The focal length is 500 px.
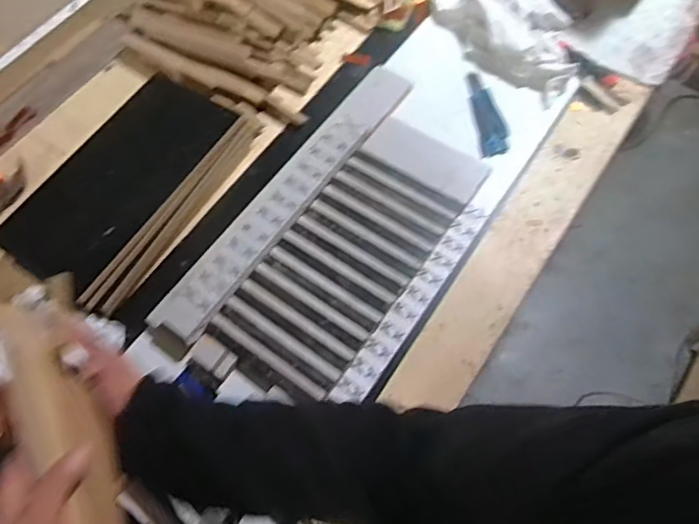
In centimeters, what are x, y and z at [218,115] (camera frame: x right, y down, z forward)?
(-20.6, -22.9, 79.0)

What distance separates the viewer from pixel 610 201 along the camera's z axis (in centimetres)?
176.1

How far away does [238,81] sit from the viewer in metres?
0.848

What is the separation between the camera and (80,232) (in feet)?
2.364

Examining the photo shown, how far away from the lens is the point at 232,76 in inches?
33.74

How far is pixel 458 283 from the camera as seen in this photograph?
69.4cm

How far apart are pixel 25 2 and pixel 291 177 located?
0.685 meters

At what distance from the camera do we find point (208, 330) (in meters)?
0.672

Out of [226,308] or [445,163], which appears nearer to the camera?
[226,308]

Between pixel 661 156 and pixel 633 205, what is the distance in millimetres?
179

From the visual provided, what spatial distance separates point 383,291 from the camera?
2.263ft

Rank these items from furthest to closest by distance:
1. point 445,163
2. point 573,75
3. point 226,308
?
point 573,75 > point 445,163 > point 226,308

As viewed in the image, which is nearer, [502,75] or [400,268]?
[400,268]

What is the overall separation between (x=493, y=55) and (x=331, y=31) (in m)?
0.309

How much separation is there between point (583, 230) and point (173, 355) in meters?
1.404

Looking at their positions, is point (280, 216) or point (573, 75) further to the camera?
point (573, 75)

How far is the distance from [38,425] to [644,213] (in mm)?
1896

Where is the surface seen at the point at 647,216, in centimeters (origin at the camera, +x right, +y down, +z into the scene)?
(104.3, -15.9, 176.4)

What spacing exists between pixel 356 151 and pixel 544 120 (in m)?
0.310

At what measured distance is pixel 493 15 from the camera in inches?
32.62

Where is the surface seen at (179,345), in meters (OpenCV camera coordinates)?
(-0.223, 0.110, 0.663)

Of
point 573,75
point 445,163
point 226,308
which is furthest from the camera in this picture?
point 573,75

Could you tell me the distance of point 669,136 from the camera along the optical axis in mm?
1658
